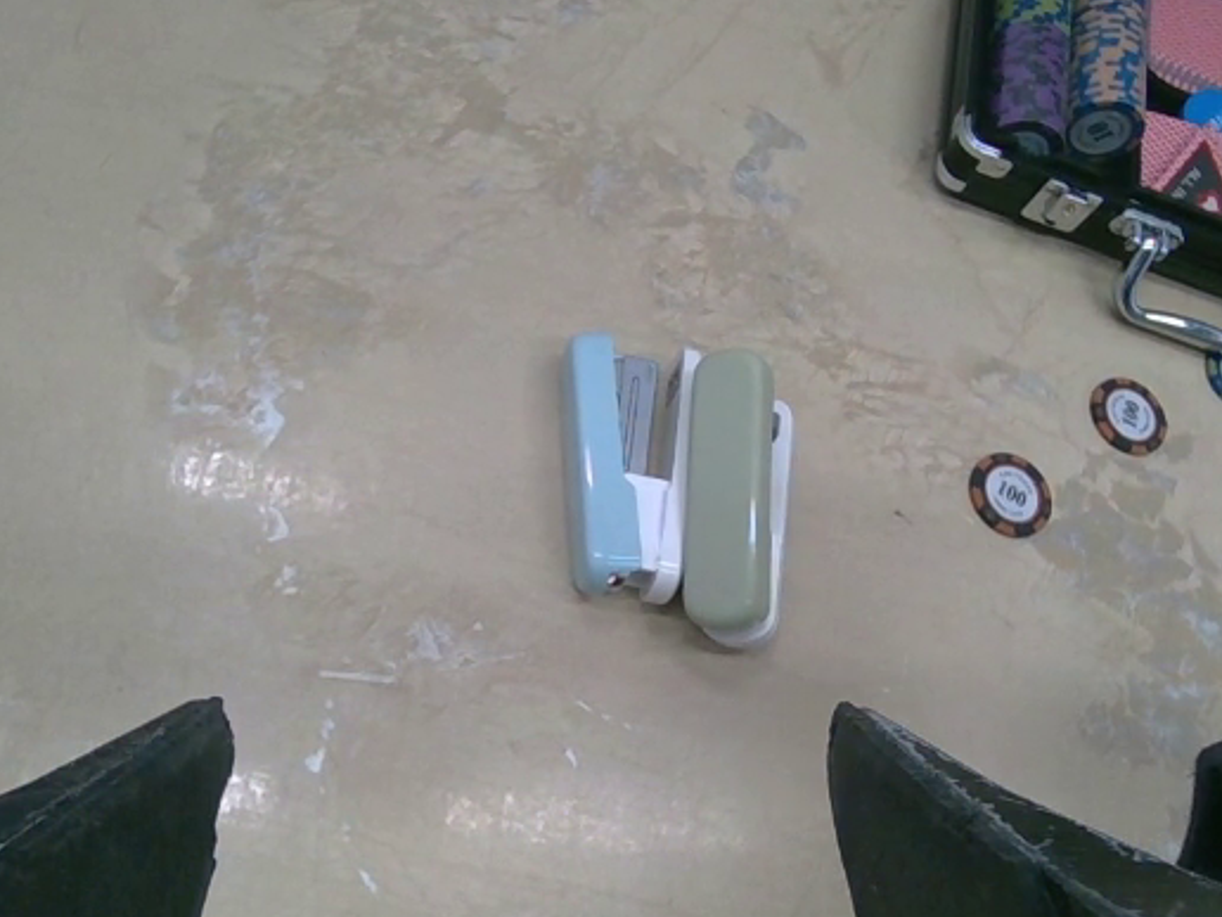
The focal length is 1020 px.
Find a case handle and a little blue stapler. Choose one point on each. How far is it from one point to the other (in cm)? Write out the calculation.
Case handle: at (1149, 235), depth ≈ 47.9 cm
Little blue stapler: at (683, 531), depth ≈ 37.6 cm
Difference in the image plane ≈ 27.3 cm
Depth difference = 47.9 - 37.6 = 10.3 cm
Distance = √(difference in the image plane² + depth difference²) = √(27.3² + 10.3²) = 29.2 cm
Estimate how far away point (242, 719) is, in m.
0.349
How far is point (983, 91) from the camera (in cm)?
48.5
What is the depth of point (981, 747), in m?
0.409
